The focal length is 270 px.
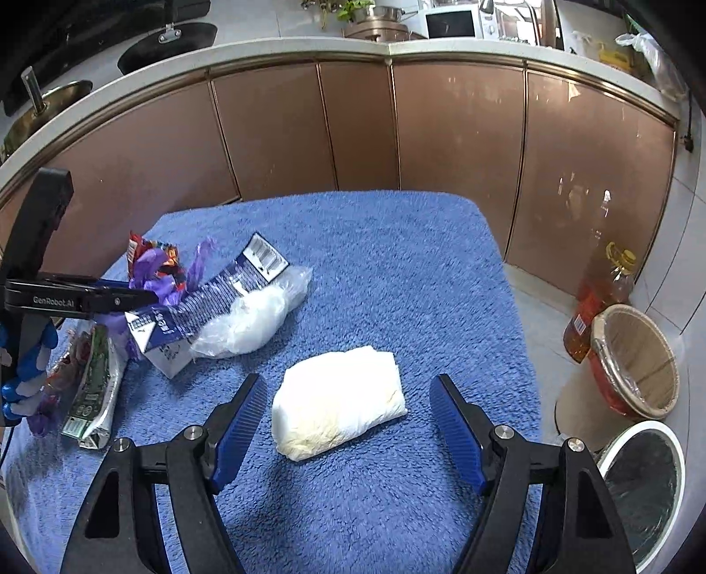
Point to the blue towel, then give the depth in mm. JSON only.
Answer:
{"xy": [397, 265], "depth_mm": 225}

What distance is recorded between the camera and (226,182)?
0.522 metres

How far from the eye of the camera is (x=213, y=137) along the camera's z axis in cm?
44.4

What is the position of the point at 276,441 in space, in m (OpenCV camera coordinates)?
(-0.036, 0.068, 0.122)

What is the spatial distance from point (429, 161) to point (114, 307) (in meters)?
0.922

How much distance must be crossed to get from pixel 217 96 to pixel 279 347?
56.8cm

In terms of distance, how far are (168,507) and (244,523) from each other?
0.174 feet

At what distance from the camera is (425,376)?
150 millimetres

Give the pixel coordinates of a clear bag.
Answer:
[252,322]

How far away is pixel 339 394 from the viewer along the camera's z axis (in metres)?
0.131

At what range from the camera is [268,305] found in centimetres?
16.9

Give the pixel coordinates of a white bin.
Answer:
(644, 486)

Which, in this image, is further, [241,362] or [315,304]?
[315,304]

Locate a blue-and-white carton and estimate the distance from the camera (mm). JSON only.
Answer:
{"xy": [199, 309], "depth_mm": 168}

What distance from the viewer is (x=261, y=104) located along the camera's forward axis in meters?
0.473

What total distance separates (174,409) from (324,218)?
250mm

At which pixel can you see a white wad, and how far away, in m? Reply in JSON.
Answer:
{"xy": [336, 402], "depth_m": 0.129}

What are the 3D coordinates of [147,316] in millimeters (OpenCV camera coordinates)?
(-134, 6, 145)

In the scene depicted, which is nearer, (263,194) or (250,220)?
(250,220)

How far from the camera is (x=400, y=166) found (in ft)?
2.896

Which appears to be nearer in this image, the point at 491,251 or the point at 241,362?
the point at 241,362

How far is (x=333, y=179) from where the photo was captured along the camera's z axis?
0.735 metres
